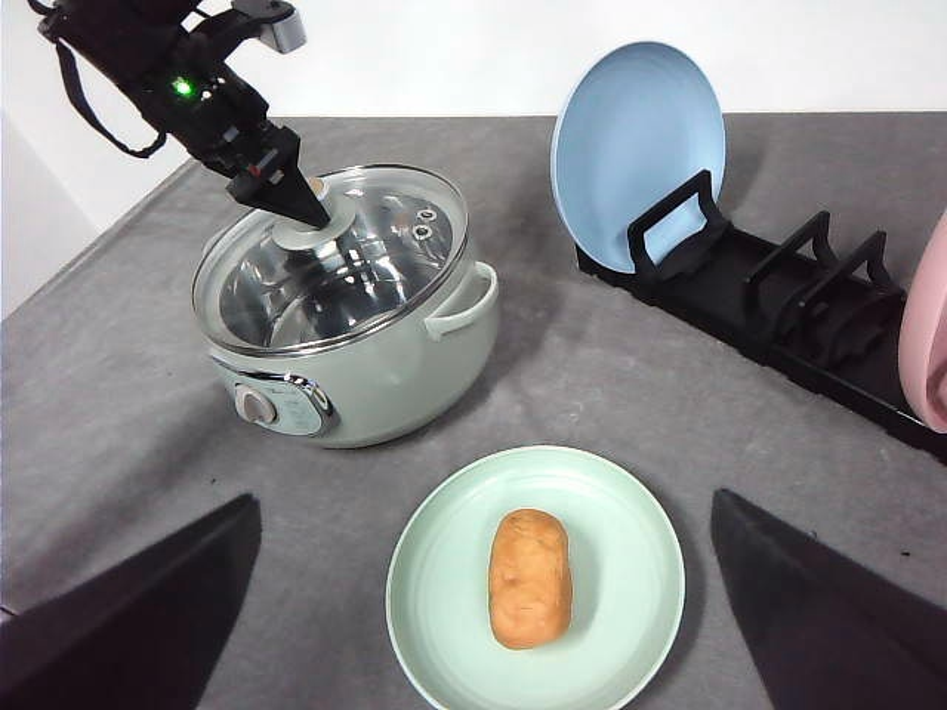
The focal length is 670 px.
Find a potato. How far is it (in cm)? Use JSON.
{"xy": [531, 579], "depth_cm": 41.4}
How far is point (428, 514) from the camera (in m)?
0.503
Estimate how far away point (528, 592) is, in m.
0.409
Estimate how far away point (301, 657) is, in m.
0.471
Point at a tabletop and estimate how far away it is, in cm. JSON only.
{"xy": [622, 372], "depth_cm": 58.1}
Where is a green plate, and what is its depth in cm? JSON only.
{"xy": [446, 607], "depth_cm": 46.2}
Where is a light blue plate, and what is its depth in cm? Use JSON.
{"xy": [639, 141], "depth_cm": 62.9}
